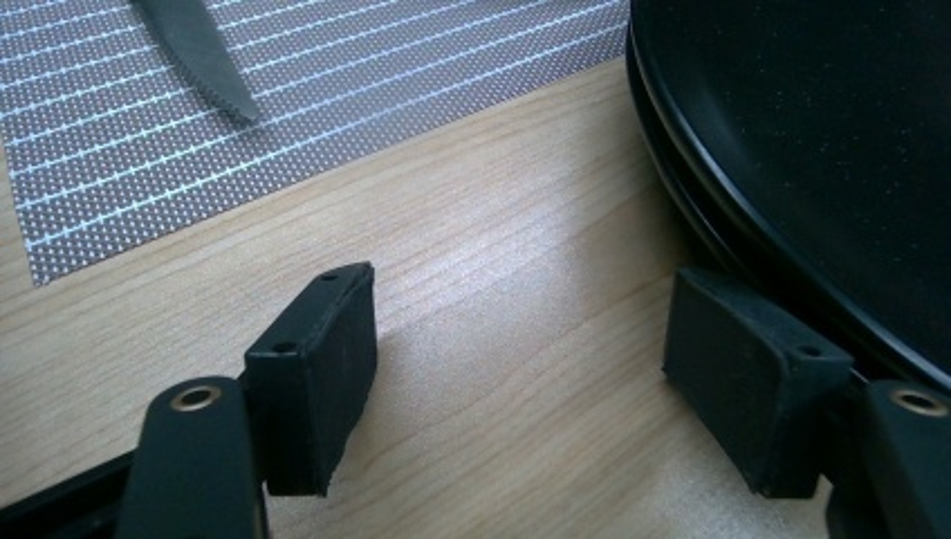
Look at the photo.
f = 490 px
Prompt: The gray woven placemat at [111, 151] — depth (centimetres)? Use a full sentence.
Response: Relative to the camera, the gray woven placemat at [111, 151] sits at a depth of 13.1 centimeters.

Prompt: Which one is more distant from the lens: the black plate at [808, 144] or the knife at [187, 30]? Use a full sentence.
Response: Depth comparison of the black plate at [808, 144] and the knife at [187, 30]: the farther is the knife.

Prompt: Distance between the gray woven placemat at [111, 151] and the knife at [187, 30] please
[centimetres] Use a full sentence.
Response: The gray woven placemat at [111, 151] and the knife at [187, 30] sit about 4.9 centimeters from each other.

